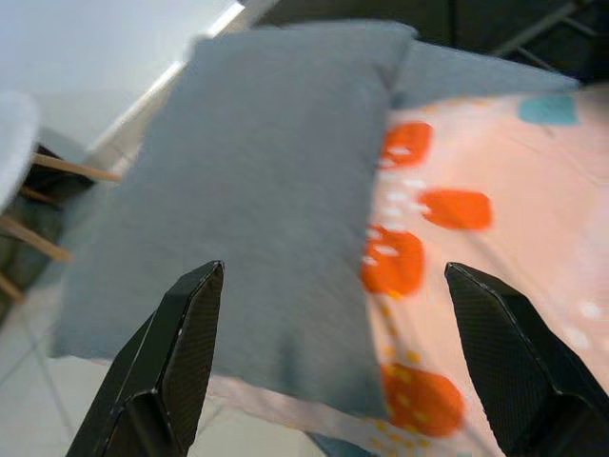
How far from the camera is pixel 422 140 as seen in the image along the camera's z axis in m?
0.34

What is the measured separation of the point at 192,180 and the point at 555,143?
297mm

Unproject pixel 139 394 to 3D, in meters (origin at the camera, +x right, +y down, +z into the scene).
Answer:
(-0.028, 0.030, 0.066)

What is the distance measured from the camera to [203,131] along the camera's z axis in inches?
13.78

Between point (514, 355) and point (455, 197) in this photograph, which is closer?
point (514, 355)

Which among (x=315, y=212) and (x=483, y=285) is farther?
(x=315, y=212)

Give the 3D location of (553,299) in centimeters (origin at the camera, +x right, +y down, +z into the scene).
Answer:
(15.9, 4.9, 24.4)

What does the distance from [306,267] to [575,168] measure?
0.22 m

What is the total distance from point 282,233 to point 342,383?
4.37 inches

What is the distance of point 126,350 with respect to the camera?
0.246 ft

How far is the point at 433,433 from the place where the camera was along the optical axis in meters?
0.25

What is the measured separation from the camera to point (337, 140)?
0.33 m

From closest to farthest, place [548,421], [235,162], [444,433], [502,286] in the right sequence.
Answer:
1. [548,421]
2. [502,286]
3. [444,433]
4. [235,162]

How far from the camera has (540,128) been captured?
1.059 ft

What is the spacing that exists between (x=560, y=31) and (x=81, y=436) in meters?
1.24

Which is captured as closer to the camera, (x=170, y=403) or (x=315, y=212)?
(x=170, y=403)

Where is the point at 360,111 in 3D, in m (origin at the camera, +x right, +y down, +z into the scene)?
(0.052, -0.102, 0.356)

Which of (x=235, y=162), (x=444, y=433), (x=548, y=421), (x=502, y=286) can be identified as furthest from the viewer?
(x=235, y=162)

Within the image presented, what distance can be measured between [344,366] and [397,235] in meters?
0.11

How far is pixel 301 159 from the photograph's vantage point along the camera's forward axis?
316 millimetres

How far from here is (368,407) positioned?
24.4 centimetres

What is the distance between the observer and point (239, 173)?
12.29 inches
